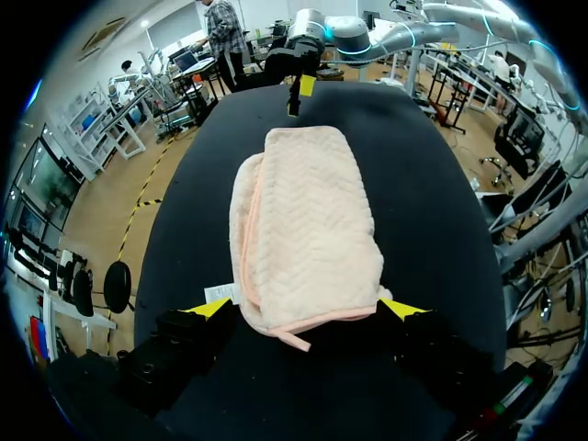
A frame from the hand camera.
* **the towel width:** 19.7 centimeters
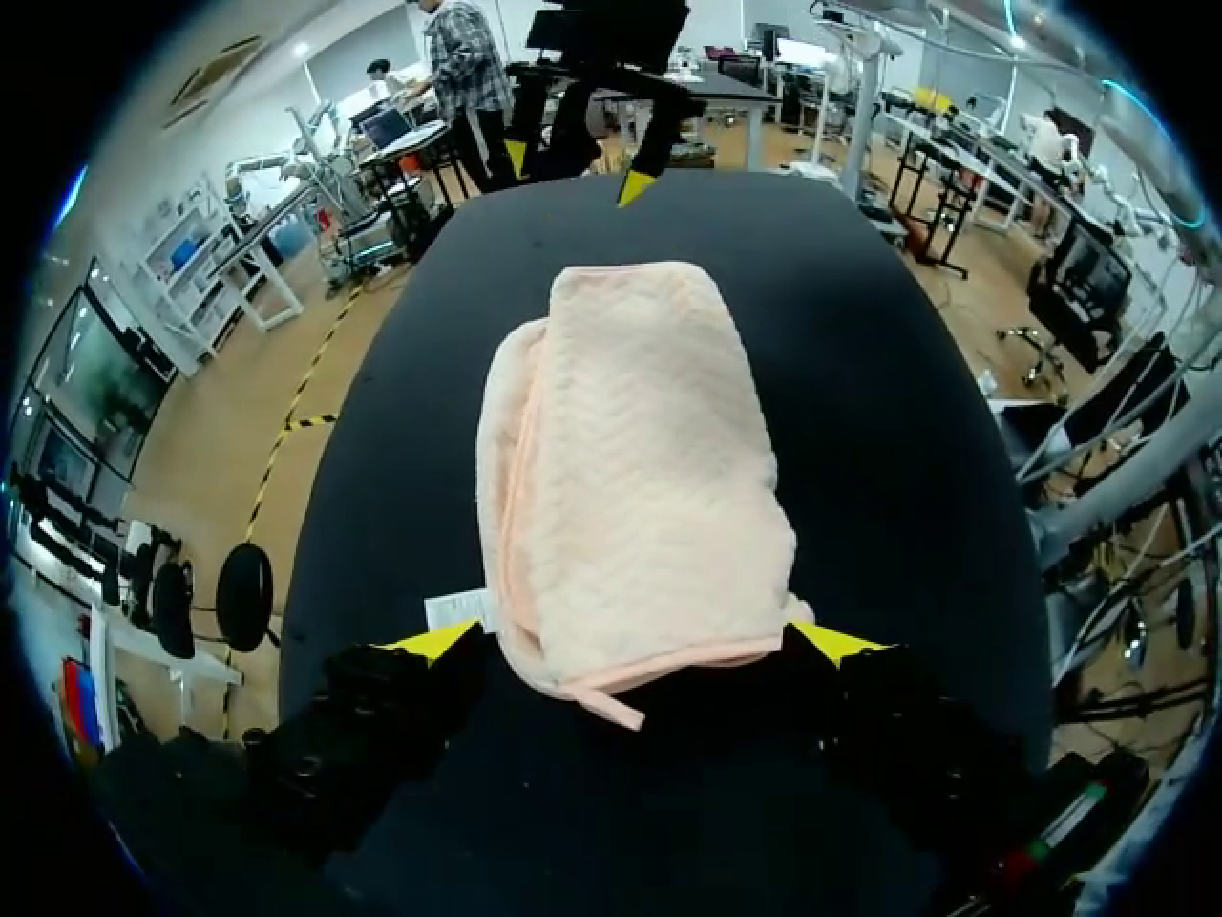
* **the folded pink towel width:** 19.7 centimeters
